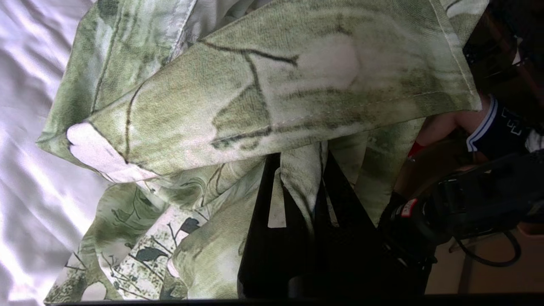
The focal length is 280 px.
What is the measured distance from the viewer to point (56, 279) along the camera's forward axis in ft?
0.881

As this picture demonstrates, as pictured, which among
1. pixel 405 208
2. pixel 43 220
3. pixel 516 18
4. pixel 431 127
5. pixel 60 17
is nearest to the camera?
pixel 43 220

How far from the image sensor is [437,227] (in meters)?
0.440

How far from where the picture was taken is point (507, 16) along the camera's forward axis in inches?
30.20

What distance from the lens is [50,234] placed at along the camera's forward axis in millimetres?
290

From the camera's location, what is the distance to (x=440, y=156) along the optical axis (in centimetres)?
121.7

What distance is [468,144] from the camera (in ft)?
3.580

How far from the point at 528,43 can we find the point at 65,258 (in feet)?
3.539

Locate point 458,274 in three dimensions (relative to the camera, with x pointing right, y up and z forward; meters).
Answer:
(1.032, -0.635, 1.500)

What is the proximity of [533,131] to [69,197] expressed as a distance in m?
1.375

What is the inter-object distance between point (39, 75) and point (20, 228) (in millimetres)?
186

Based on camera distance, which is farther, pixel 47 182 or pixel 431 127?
pixel 431 127

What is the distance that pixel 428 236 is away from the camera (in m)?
0.461

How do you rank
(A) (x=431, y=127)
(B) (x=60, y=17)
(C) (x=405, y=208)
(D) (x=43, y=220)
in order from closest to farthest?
1. (D) (x=43, y=220)
2. (B) (x=60, y=17)
3. (C) (x=405, y=208)
4. (A) (x=431, y=127)

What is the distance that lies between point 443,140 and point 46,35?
136.5cm

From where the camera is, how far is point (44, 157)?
0.308 meters

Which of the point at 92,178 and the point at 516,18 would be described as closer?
the point at 92,178

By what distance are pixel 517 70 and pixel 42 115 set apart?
3.442 feet

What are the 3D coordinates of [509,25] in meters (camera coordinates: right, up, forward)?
(0.666, 0.372, 0.758)

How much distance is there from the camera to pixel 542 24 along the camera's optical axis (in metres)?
0.722

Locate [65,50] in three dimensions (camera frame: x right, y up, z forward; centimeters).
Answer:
(-27.0, 14.2, 36.1)

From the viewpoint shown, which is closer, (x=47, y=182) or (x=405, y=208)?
(x=47, y=182)

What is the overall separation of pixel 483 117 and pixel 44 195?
4.162ft
